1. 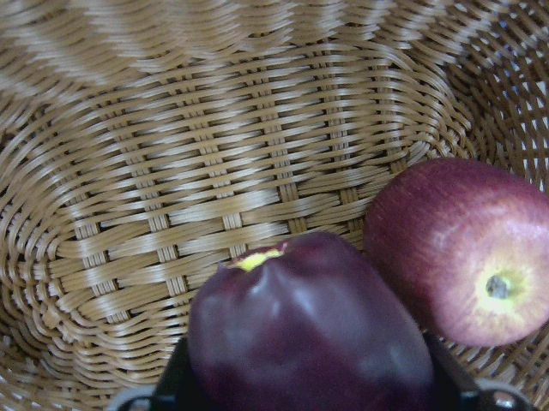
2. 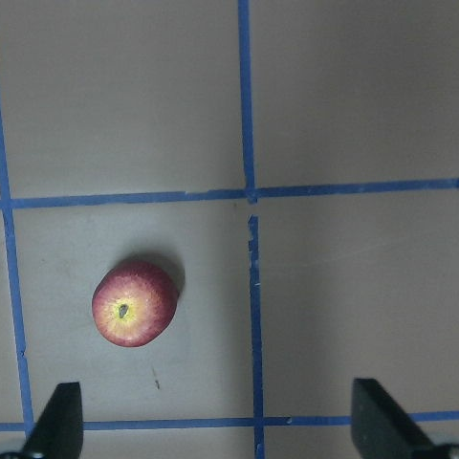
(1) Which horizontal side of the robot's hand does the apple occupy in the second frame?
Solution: left
